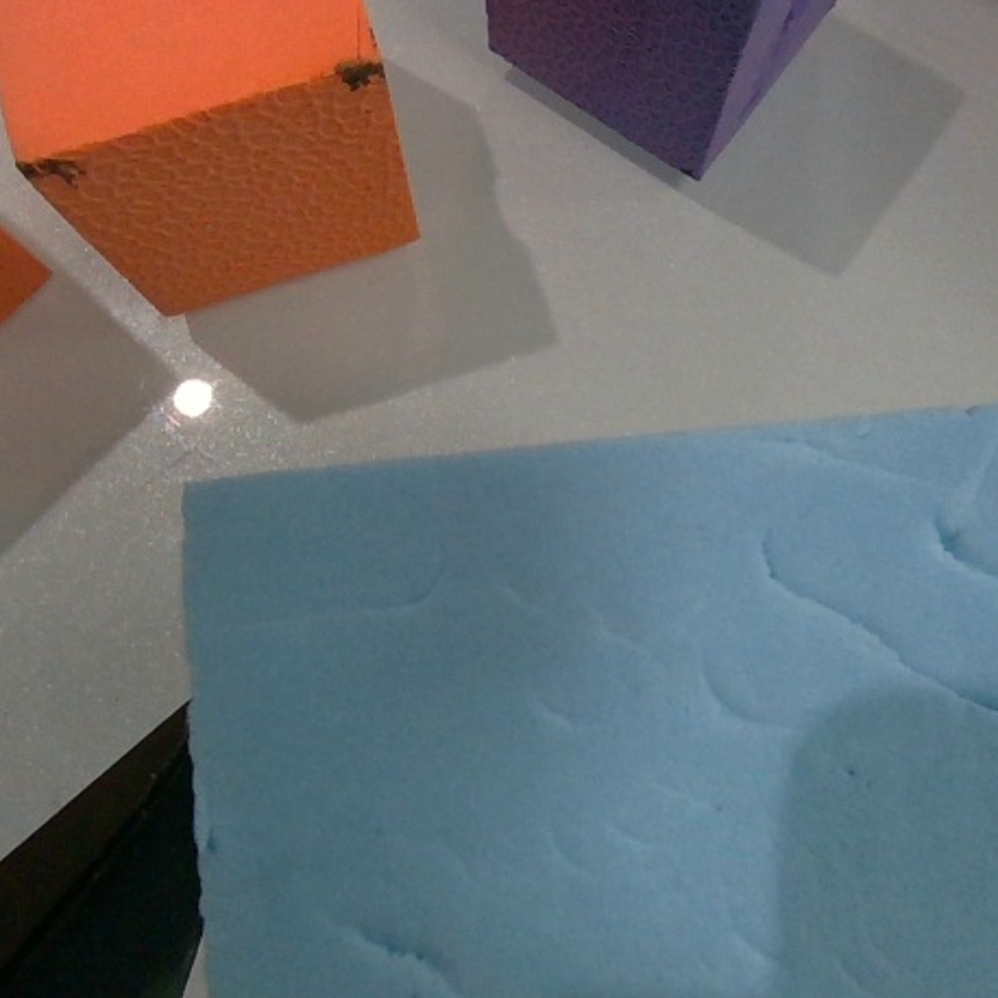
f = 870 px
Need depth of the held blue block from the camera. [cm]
6.4

